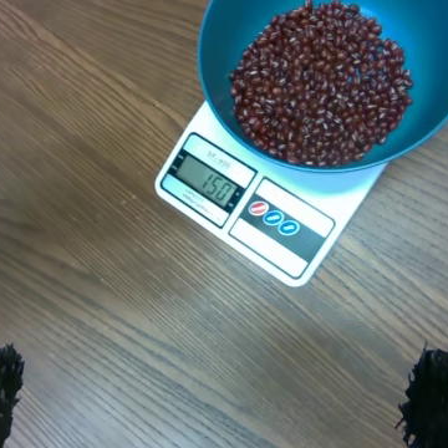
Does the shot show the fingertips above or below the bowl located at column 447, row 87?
below

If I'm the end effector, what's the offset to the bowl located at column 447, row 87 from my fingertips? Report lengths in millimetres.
139 to the right, 44 up, 188 forward

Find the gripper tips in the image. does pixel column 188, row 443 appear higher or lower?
lower

